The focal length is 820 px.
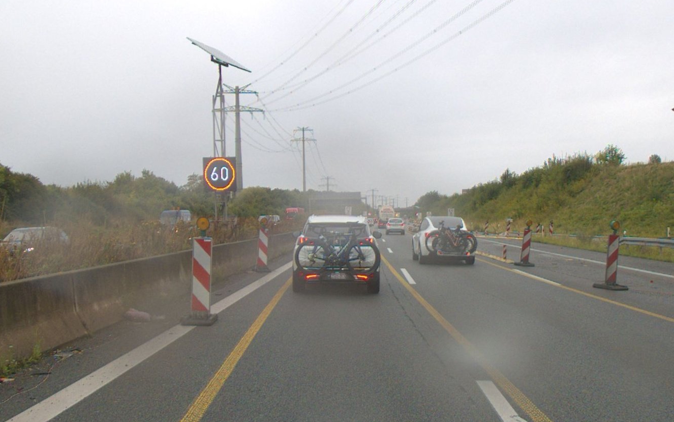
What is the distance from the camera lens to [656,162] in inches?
3017

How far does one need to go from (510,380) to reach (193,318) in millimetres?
5530

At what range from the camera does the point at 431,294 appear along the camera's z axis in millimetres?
16790

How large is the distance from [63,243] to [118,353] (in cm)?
438

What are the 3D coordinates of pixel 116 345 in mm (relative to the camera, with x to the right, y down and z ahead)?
(-2635, 1526, 9824)

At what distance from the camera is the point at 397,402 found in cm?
701

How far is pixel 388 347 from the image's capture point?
9847mm

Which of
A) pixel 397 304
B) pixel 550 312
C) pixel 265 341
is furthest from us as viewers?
pixel 397 304

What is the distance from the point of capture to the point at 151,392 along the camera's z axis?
7235 millimetres

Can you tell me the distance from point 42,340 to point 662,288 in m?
14.3

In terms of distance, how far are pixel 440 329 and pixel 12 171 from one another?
225ft

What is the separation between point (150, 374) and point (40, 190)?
7225cm

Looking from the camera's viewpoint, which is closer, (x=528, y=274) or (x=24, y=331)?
(x=24, y=331)

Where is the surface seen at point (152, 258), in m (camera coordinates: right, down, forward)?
(-3.16, 0.78, 14.14)

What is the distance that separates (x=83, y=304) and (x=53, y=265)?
72 cm

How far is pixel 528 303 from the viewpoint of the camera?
591 inches

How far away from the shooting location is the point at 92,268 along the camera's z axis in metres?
11.3

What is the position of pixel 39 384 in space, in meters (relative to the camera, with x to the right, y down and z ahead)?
(-2.71, 1.50, 7.52)

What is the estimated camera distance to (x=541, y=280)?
2083cm

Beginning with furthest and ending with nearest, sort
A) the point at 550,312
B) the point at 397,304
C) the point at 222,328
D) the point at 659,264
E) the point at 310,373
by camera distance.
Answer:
the point at 659,264 > the point at 397,304 > the point at 550,312 > the point at 222,328 > the point at 310,373

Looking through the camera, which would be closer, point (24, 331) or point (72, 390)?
point (72, 390)

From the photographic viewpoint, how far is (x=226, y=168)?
27770 millimetres

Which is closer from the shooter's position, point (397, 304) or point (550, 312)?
point (550, 312)
